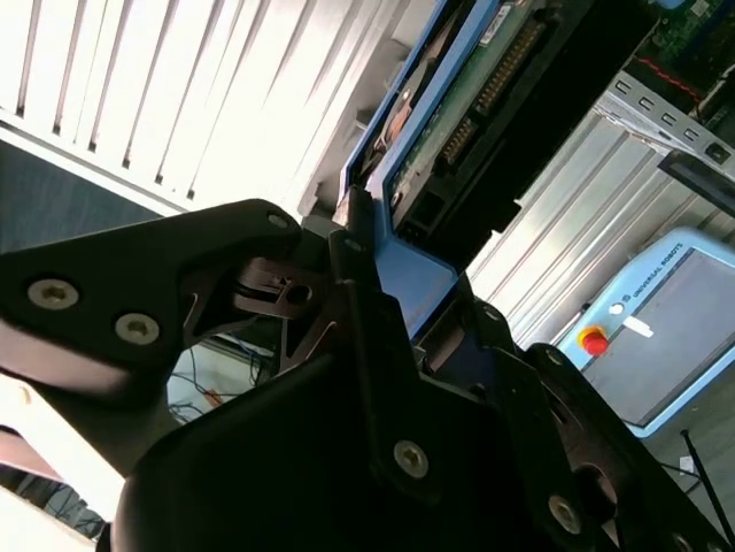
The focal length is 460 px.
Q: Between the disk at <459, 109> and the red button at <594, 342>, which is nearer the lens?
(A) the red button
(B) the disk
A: (B) the disk
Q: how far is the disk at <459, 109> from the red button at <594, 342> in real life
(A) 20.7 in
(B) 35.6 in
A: (A) 20.7 in
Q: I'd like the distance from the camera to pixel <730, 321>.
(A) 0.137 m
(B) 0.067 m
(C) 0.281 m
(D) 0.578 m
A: (D) 0.578 m
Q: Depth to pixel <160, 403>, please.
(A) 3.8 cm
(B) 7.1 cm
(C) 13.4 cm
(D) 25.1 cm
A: (B) 7.1 cm
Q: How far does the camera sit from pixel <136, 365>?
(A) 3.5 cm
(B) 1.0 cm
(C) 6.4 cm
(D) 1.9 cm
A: (C) 6.4 cm
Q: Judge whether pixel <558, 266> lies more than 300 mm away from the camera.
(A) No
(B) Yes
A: (B) Yes
